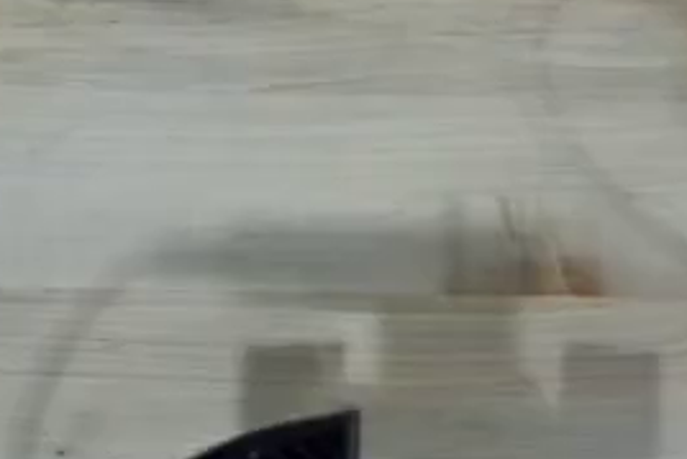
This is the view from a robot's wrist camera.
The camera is 43.8 centimetres above the table.
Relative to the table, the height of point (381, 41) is 0.0 centimetres.
